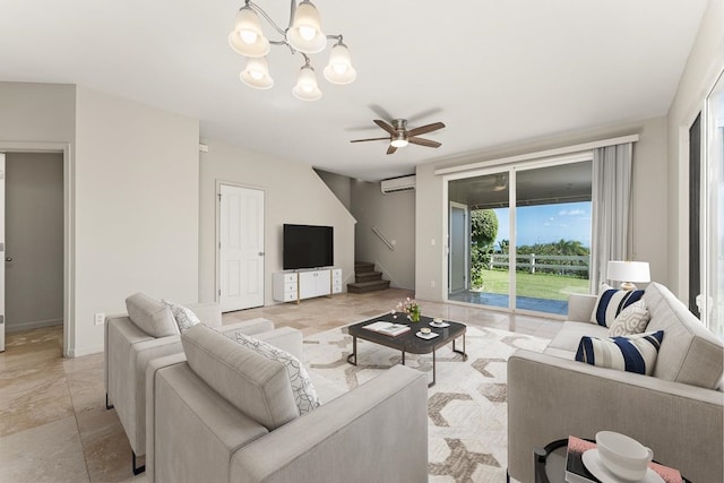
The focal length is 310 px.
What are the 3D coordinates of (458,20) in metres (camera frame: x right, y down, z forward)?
(0.66, -1.51, 2.14)

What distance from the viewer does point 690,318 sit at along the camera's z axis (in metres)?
1.38

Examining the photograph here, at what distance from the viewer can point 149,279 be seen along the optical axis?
3.54 meters

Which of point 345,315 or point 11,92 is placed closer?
point 11,92

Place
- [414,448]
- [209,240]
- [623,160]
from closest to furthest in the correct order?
[414,448] → [623,160] → [209,240]

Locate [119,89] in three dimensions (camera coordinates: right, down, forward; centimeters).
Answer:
(-245, -153, 316)

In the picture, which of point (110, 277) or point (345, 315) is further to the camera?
point (345, 315)

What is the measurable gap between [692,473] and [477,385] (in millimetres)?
1437

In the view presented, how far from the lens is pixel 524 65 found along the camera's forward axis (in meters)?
2.67

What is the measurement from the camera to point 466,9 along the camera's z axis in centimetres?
203

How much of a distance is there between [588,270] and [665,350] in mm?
3525

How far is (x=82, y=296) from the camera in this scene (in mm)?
3078

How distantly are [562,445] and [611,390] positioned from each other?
1.00 feet

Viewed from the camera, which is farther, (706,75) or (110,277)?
(110,277)

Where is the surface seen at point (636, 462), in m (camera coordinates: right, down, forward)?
(0.71, 0.57, 0.81)

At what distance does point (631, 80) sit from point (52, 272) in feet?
22.9

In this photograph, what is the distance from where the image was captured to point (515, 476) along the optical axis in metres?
1.39

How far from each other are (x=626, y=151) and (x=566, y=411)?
4033mm

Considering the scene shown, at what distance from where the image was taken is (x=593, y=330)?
252cm

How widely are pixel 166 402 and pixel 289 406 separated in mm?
556

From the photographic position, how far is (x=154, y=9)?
205 cm

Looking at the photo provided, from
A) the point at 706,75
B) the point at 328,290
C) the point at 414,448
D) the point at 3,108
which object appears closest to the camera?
the point at 414,448

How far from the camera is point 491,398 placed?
2238 mm
